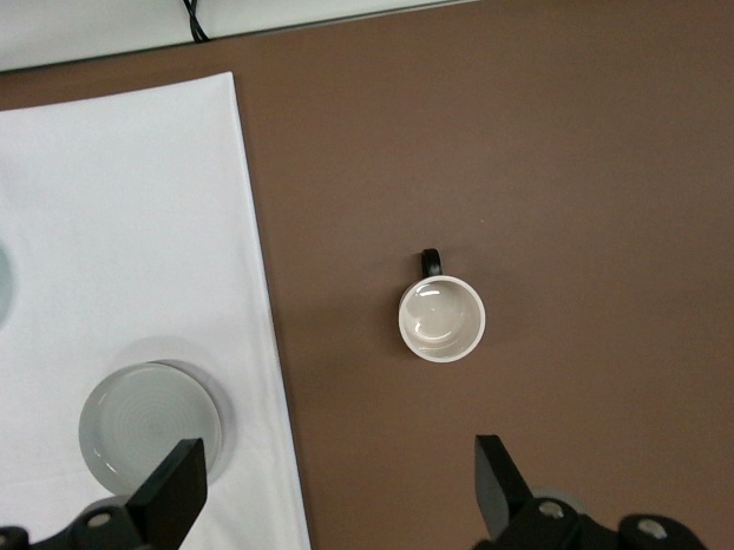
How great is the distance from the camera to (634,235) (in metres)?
0.57

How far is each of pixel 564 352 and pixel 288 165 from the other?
0.43 metres

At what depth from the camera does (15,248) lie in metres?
0.60

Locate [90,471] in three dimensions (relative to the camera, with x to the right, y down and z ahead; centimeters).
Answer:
(-36.6, 26.0, 59.9)

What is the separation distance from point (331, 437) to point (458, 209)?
0.34 m

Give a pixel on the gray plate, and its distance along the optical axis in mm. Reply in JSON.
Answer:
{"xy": [150, 427], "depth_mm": 597}

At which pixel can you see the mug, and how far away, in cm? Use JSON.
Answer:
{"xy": [440, 318], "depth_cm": 58.1}

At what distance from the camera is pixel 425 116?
0.57m

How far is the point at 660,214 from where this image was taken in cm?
57.0

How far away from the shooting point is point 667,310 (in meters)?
0.57

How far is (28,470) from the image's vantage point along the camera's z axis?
0.61 meters

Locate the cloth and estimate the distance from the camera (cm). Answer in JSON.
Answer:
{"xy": [119, 229], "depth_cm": 59.1}

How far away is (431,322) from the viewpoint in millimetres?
582

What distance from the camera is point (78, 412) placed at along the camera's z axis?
0.60m

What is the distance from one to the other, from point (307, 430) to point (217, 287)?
0.22 meters

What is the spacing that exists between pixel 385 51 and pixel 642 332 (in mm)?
484

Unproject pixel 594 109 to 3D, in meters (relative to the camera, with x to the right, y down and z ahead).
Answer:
(0.285, -0.208, 0.567)
